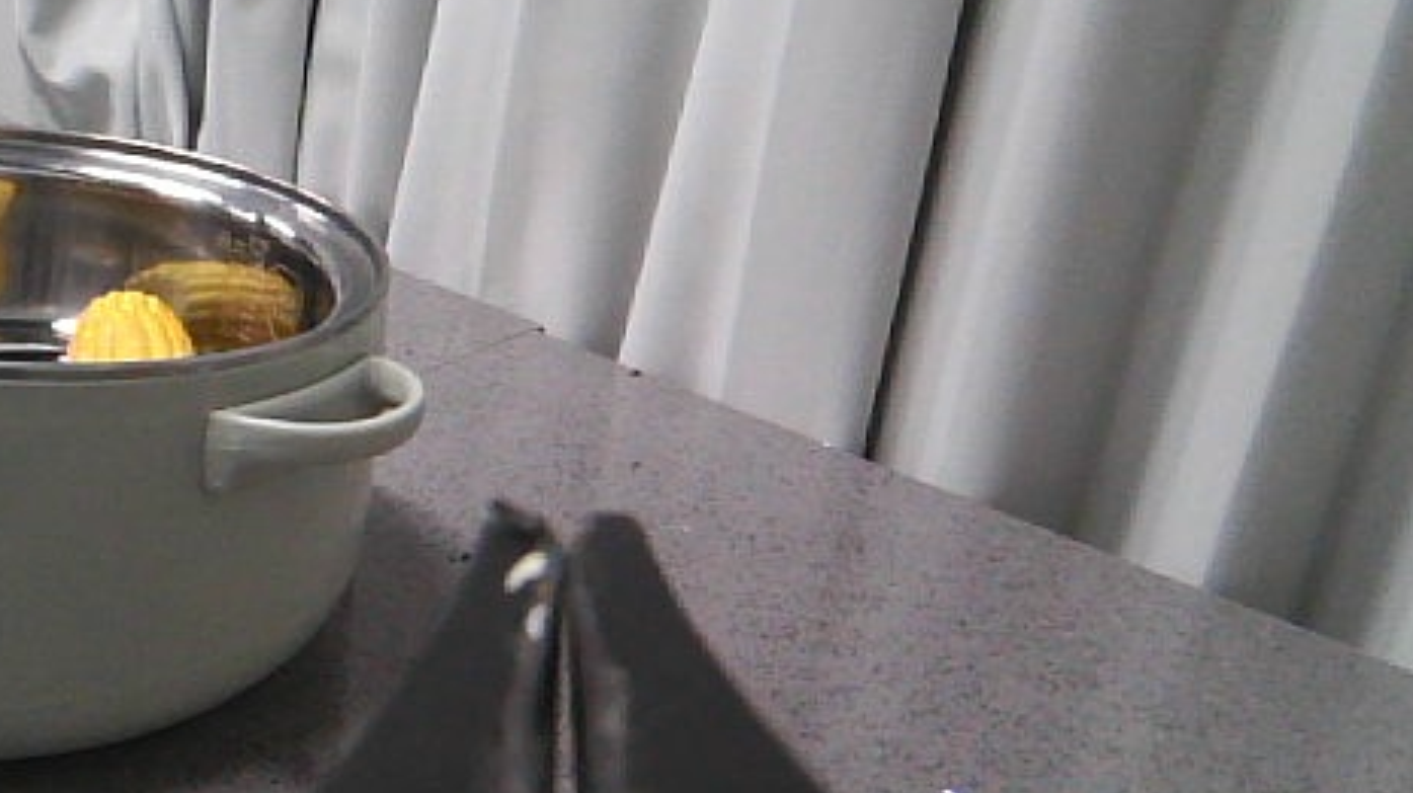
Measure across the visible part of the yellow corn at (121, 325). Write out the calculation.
Actual span ≈ 3.7 cm
Opposite edges: (77, 325), (180, 325)
Span in pixels = 180 − 77 = 103 px
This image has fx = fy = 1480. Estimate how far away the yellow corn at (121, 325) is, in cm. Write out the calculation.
Distance = focal length × actual span ÷ span in pixels = 1480 × 3.7 ÷ 103 = 53.2 cm
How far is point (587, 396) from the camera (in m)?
0.80
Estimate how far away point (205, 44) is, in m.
1.03
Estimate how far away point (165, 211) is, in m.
0.60
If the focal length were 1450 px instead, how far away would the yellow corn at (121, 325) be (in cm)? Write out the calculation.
Distance = focal length × actual span ÷ span in pixels = 1450 × 3.7 ÷ 103 = 52.1 cm
